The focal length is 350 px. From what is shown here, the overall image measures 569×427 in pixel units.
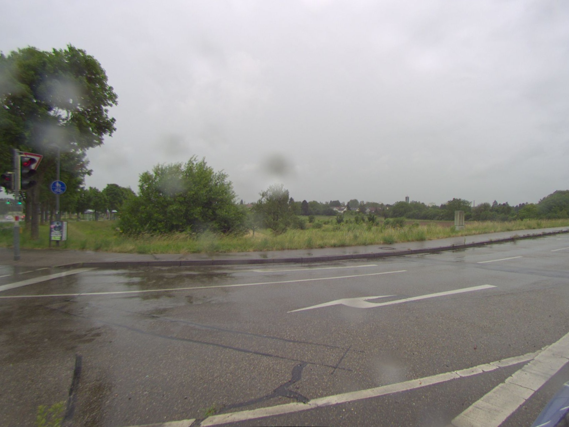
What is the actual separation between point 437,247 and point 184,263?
34.2 ft

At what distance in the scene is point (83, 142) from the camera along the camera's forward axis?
58.7 ft

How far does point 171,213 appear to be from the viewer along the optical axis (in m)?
20.5

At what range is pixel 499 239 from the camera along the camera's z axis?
18.6 metres

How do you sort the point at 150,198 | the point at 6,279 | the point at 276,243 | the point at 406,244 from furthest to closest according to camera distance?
the point at 150,198 → the point at 406,244 → the point at 276,243 → the point at 6,279

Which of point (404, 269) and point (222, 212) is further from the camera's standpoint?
point (222, 212)

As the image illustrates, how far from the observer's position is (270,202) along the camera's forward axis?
4729 cm

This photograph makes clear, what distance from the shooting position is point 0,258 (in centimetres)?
1251

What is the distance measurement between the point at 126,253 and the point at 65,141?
7874mm

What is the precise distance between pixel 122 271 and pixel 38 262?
13.3 ft

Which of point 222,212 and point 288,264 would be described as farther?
point 222,212

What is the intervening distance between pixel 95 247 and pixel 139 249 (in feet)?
8.80

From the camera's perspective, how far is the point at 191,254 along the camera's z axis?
40.9 feet

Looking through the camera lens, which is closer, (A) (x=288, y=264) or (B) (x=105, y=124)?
(A) (x=288, y=264)

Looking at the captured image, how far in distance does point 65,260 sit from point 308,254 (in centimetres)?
875

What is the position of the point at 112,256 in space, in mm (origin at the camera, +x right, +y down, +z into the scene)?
(-5915, 1415, 12272)

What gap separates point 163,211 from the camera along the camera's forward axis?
2235cm

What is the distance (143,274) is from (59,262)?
176 inches

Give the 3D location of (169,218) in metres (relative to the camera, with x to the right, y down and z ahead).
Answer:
(-6.91, 0.27, 21.31)

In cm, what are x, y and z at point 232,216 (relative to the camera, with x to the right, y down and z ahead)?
(-336, 18, 2301)

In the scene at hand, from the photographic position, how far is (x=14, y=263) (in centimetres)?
1170

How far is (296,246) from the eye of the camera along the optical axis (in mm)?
14373

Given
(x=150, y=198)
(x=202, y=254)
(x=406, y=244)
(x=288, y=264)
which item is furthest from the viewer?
(x=150, y=198)
